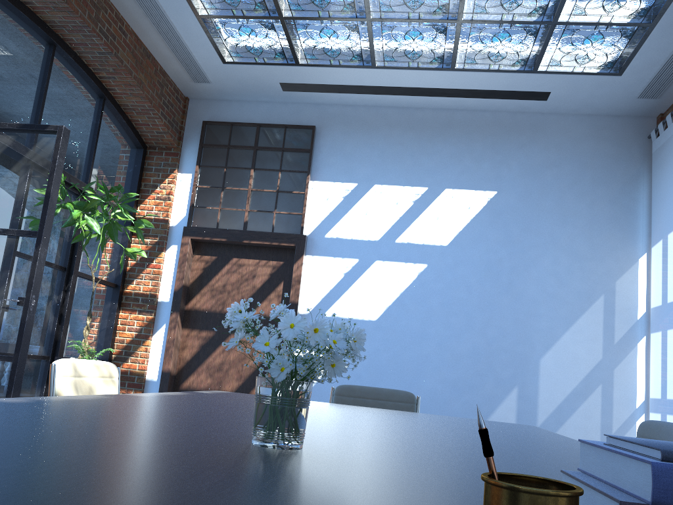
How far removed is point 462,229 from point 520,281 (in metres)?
0.81

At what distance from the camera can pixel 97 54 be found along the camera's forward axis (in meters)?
5.29

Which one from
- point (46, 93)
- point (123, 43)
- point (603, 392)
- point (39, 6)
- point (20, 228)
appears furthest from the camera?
point (603, 392)

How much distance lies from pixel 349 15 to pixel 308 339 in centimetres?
456

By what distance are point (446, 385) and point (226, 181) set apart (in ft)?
10.8

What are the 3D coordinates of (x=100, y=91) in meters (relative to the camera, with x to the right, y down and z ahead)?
(-2.34, -1.82, 5.77)

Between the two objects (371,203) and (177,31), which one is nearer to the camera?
(177,31)

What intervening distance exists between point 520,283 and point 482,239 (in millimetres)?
608

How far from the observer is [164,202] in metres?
6.63

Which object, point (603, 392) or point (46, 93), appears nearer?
point (46, 93)

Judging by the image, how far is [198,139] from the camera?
6782mm

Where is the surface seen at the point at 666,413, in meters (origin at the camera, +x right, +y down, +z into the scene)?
(2.95, 1.24, 5.21)

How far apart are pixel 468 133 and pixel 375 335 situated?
244cm

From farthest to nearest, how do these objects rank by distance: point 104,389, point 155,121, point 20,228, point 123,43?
point 155,121, point 123,43, point 20,228, point 104,389

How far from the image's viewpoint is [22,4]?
15.0ft

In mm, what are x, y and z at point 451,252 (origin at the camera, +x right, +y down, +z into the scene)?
(1217, -250, 6181)

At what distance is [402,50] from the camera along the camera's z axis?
5.46 metres

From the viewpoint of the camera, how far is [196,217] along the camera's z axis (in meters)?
6.56

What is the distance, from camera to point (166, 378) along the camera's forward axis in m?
6.22

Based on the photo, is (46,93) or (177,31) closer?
(46,93)

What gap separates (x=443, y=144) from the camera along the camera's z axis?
641 centimetres

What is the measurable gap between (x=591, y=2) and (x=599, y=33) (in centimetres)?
44

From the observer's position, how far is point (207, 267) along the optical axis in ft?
21.5
